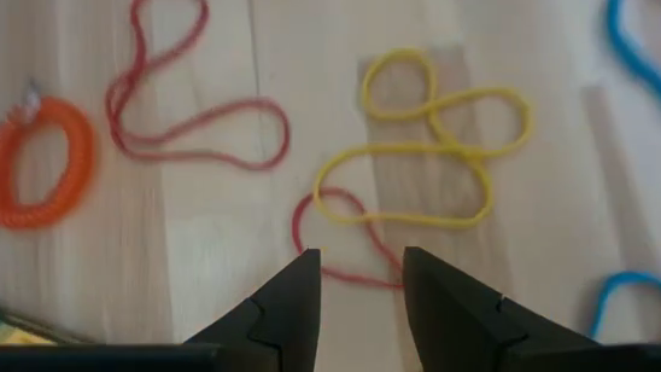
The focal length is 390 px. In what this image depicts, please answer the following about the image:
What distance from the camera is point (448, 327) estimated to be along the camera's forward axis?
0.075 m

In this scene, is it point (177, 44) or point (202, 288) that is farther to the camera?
point (177, 44)

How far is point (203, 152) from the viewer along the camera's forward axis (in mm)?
164

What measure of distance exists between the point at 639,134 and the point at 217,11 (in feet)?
0.607

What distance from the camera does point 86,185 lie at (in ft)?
0.535

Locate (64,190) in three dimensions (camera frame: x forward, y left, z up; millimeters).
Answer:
(159, 109, -2)

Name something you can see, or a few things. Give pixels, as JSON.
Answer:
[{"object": "twisted yellow band", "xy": [425, 146]}, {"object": "orange coil ring", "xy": [37, 161]}, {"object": "red band", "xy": [328, 248]}]

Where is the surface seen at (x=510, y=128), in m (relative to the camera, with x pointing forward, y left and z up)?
(0.159, -0.074, 0.023)

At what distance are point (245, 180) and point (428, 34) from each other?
0.100 m

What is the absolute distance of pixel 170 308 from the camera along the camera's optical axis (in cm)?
15.3

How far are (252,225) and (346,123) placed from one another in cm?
5.7

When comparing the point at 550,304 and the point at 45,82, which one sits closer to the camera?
the point at 550,304

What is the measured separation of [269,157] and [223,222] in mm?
32

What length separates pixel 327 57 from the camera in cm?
16.9

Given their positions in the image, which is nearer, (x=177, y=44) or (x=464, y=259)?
(x=464, y=259)

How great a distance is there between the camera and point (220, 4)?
17.6 centimetres

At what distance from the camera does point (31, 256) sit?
0.522 feet

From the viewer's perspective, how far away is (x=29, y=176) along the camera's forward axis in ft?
0.541
